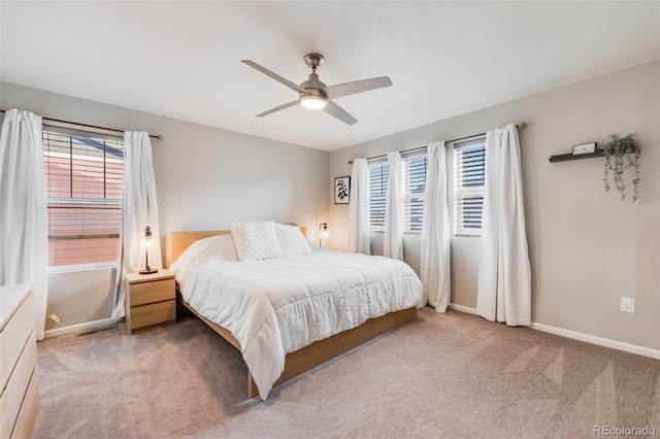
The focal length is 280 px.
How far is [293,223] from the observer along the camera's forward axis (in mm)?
4613

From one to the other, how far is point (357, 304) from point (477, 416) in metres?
1.06

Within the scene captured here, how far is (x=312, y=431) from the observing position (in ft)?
4.93

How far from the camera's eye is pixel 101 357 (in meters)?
2.28

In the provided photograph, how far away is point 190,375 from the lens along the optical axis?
6.64 ft

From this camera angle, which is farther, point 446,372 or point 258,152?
point 258,152

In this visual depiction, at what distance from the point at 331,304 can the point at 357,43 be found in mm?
1944

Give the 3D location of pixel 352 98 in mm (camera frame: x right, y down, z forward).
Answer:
(230, -1259, 2861)

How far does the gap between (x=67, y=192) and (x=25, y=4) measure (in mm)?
1780

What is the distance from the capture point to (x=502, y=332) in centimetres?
273

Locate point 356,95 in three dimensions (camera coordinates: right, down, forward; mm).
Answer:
(266, -1258, 2787)

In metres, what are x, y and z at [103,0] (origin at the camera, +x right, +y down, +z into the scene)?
(-1.30, -1.26, 1.58)

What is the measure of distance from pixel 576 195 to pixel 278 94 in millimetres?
2990

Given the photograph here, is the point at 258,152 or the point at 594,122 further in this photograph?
the point at 258,152

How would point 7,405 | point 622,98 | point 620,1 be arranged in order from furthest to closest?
point 622,98 → point 620,1 → point 7,405

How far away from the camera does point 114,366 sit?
2.14m

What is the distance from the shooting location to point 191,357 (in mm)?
2291

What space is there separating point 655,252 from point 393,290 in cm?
208

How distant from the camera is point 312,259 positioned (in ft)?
10.5

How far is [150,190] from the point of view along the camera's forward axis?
3129 mm

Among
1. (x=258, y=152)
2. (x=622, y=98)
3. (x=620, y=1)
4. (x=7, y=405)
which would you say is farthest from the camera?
(x=258, y=152)

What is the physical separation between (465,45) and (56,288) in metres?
4.24

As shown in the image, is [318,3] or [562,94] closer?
[318,3]
